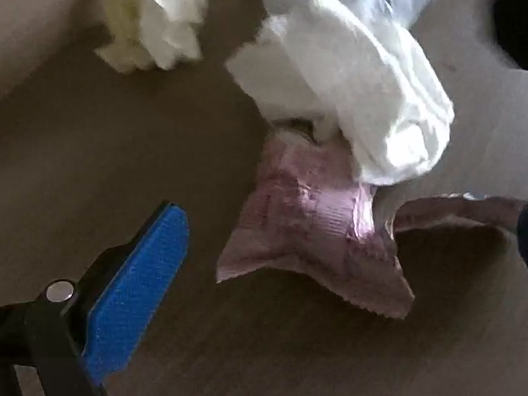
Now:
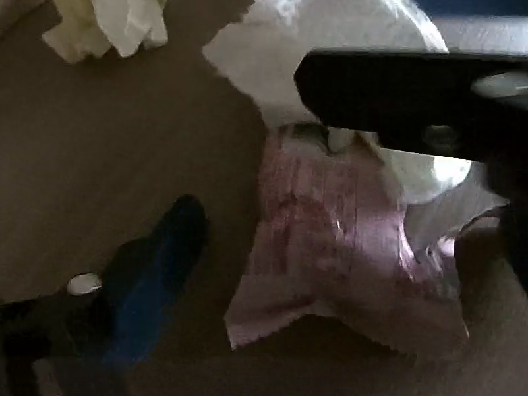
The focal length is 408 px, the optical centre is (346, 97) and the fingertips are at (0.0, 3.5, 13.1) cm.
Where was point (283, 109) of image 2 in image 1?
[279, 108]
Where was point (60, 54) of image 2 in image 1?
[113, 66]
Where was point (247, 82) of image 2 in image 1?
[252, 88]
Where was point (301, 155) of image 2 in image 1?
[289, 142]
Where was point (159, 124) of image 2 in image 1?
[190, 123]
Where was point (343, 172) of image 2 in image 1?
[319, 156]
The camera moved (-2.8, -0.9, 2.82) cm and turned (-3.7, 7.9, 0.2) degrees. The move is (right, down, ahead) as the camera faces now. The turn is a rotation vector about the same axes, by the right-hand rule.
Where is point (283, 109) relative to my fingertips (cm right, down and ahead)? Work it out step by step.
Match in image 1: (279, 108)
Lens distortion: small
Without the rotation = (279, 108) rotated by (3.7, -7.9, -0.2) degrees = (219, 82)
Disparity in x = 219 - 283 = -64 px
Pixels from centre = 219 - 346 = -127 px
Depth = (focal length * move right - pixels from centre * move ahead) / disparity = (408 * (-2.8) - (-127) * 2.82) / (-64) = (-1142.4 - (-358.14)) / (-64) = -784.26 / (-64) = 12.3 cm
Right of the camera = (x - centre x) * depth / focal length = (283 - 346) * 12.3 / 408 = -1.9 cm
Down from the camera = (y - centre y) * depth / focal length = (109 - 97) * 12.3 / 408 = 0.4 cm
From the fingertips = (right, down, depth) - fingertips = (-1.9, 0.4, 12.3) - (0.0, 3.5, 13.1) = (-1.9, -3.1, -0.8) cm
Is that point where the fingertips would close? no
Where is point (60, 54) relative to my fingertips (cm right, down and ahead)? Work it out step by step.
Match in image 1: (113, 66)
Lens distortion: too large to triangulate
Estimated depth: about 13.3 cm
Right of the camera: about -11.4 cm
Down from the camera: about -1.7 cm
From the fingertips = (right, down, depth) - fingertips = (-11.4, -1.7, 13.3) - (0.0, 3.5, 13.1) = (-11.4, -5.2, 0.2) cm
Is that point where the fingertips would close? no
